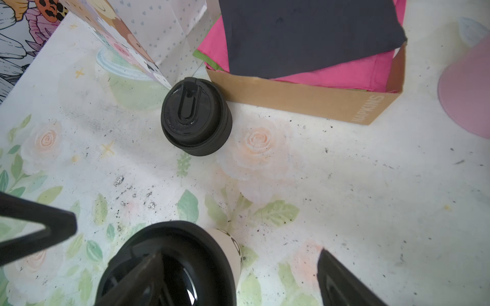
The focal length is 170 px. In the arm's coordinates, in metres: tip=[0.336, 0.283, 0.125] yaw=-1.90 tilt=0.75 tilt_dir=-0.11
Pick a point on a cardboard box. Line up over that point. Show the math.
Cardboard box: pixel (351, 105)
Going straight down, the gripper lands at: (260, 232)
Offset right in the image: about 0.104 m
Offset up in the image: about 0.126 m
Image right, in the arm's axes = (cos(yaw), sin(yaw)) = (cos(-1.90), sin(-1.90)) = (-0.323, -0.946)
Image up, in the arm's axes = (-sin(yaw), cos(yaw)) = (0.946, -0.323)
Move = offset right * image right + offset up * image up = 0.104 * (-0.323, -0.946) + 0.126 * (0.946, -0.323) = (0.086, -0.139) m
Goal = tip + move = (0.336, 0.283) + (0.086, -0.139) = (0.422, 0.144) m
Length of the move = sqrt(0.086^2 + (-0.139)^2) = 0.163 m
Lined up to begin with (within 0.02 m)? 0.163 >= 0.02, so no
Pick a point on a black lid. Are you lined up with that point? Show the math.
Black lid: pixel (196, 115)
Going straight down, the gripper lands at: (260, 232)
Offset right in the image: about -0.069 m
Offset up in the image: about 0.123 m
Image right, in the arm's axes = (cos(yaw), sin(yaw)) = (cos(-1.90), sin(-1.90)) = (-0.323, -0.946)
Image up, in the arm's axes = (-sin(yaw), cos(yaw)) = (0.946, -0.323)
Move = offset right * image right + offset up * image up = -0.069 * (-0.323, -0.946) + 0.123 * (0.946, -0.323) = (0.139, 0.026) m
Goal = tip + move = (0.336, 0.283) + (0.139, 0.026) = (0.475, 0.309) m
Length of the move = sqrt(0.139^2 + 0.026^2) = 0.141 m
Lined up (within 0.02 m)? 0.141 >= 0.02, so no
